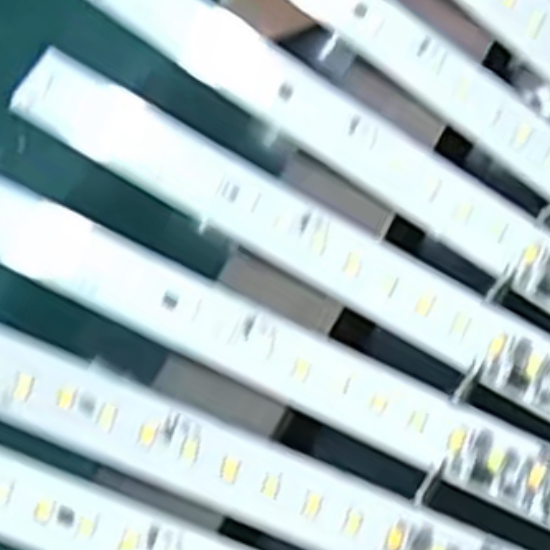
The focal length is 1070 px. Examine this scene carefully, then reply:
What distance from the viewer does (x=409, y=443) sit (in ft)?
0.800

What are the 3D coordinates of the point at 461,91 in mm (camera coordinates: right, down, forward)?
(49, -47, 288)

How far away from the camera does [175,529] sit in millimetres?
236

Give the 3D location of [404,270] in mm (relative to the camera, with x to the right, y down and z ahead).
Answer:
(32, -1, 263)

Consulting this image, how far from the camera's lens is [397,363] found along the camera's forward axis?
0.254 metres

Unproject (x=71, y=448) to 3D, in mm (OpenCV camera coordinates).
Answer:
(-46, 39, 243)

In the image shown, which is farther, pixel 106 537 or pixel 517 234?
pixel 517 234

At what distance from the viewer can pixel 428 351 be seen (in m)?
0.255

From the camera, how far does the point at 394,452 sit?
0.243 metres

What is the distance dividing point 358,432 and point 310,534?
27mm

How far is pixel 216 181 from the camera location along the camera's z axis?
27.3cm

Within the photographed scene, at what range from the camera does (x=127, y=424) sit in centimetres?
24.2

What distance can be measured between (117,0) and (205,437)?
12.3 cm

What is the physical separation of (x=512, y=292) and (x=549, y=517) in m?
0.056

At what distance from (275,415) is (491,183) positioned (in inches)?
3.22

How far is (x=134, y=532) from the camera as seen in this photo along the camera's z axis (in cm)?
23.5

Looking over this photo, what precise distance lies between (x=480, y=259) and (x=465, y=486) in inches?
2.28

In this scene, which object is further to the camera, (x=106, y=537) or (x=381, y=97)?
(x=381, y=97)

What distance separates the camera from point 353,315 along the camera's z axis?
260mm

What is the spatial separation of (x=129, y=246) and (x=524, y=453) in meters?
0.107
